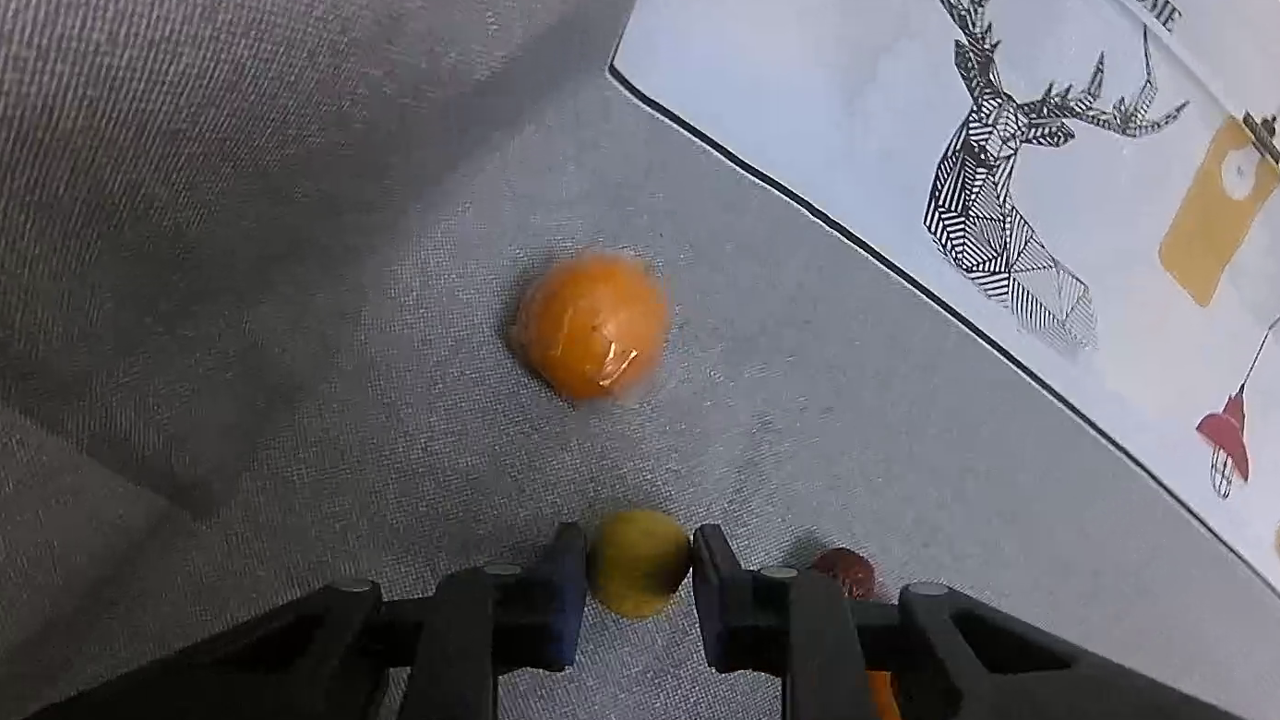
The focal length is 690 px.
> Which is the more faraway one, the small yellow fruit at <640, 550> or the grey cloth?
small yellow fruit
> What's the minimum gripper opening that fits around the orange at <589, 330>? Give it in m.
0.040
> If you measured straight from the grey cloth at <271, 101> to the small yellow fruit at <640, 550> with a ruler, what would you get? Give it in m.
0.114
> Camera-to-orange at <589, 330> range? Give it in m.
0.170
